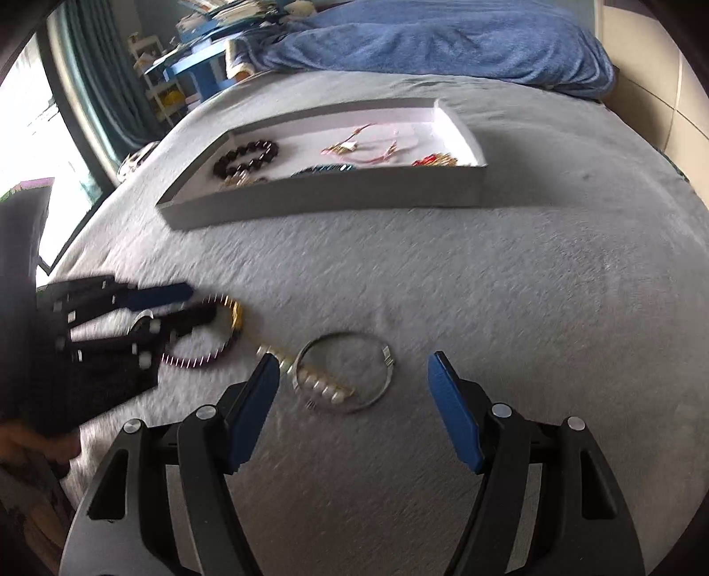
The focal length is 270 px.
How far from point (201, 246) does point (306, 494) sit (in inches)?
8.19

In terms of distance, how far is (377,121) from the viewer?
0.304m

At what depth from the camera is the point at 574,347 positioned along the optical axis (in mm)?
115

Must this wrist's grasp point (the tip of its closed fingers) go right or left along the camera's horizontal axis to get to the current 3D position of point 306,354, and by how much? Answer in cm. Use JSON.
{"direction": "left", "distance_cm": 2.5}

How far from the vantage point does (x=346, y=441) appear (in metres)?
0.112

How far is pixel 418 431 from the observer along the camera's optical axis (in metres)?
0.110

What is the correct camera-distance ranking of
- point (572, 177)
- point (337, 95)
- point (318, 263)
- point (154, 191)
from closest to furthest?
point (318, 263), point (572, 177), point (154, 191), point (337, 95)

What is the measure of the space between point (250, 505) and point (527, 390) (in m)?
0.148

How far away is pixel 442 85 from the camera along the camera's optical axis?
0.447 metres

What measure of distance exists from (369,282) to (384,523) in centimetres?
13.1

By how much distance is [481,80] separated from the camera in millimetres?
513

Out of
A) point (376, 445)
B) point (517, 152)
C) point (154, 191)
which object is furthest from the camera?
point (154, 191)

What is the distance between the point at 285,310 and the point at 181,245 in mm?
148

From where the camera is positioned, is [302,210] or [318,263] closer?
[318,263]

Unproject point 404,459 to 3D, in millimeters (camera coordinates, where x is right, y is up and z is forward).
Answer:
(24, -75, 103)

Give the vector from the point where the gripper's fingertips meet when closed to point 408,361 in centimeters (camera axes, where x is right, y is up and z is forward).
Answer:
(2.8, 0.1, 0.3)

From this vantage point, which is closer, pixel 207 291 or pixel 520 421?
pixel 520 421

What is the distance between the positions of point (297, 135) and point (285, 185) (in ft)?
0.629

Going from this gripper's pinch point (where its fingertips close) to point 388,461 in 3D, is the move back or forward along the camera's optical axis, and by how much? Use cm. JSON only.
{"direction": "back", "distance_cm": 2.5}

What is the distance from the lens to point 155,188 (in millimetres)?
330

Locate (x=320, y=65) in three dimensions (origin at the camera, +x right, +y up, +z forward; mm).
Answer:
(-108, 783, 705)

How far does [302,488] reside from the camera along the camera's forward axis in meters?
0.100

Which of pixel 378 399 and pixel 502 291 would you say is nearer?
pixel 378 399

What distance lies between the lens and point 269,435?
118mm

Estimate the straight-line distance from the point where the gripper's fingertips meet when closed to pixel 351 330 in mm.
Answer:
24

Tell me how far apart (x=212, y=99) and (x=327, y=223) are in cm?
74.9

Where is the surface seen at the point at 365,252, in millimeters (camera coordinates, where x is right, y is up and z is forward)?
(9, 26, 180)
